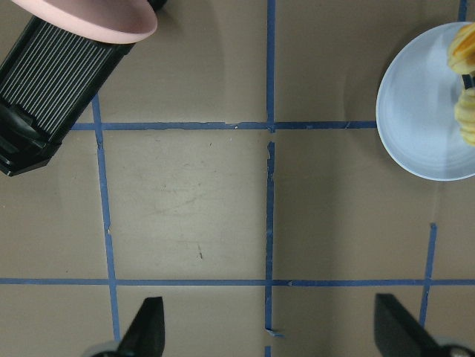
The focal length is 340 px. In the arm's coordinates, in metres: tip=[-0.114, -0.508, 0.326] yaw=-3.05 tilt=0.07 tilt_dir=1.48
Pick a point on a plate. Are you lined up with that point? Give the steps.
Plate: at (419, 88)
Where the gripper would land: (252, 178)
Error right in the picture ≈ 0.224 m
Error up in the picture ≈ 0.118 m
Picture right, in the arm's axes = (cos(yaw), sin(yaw)) = (cos(-3.05), sin(-3.05)) = (-0.996, -0.091)
Picture up, in the arm's axes = (-sin(yaw), cos(yaw)) = (0.091, -0.996)
Move = error right · picture right + error up · picture up = 0.224 · (-0.996, -0.091) + 0.118 · (0.091, -0.996) = (-0.212, -0.138) m
Target = tip + move = (-0.114, -0.508) + (-0.212, -0.138) = (-0.326, -0.646) m
Distance to move = √((-0.212)² + (-0.138)²) = 0.253 m
Lined up (within 0.02 m)? 0.253 ≥ 0.02, so no
